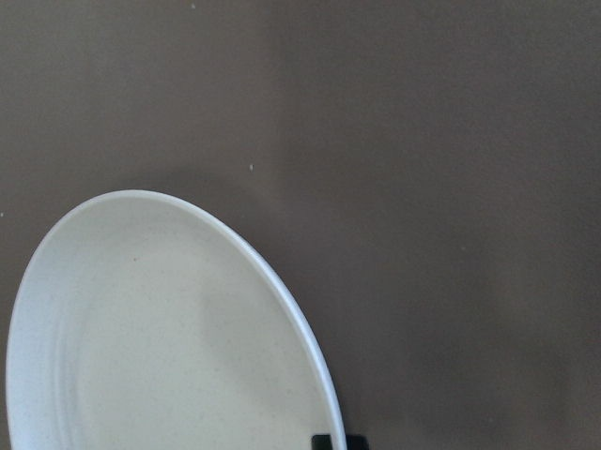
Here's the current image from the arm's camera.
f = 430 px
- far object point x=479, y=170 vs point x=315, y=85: point x=315, y=85
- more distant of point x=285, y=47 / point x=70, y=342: point x=70, y=342
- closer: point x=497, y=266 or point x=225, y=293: point x=497, y=266
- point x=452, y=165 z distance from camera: 6 inches
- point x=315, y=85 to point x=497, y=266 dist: 4 inches
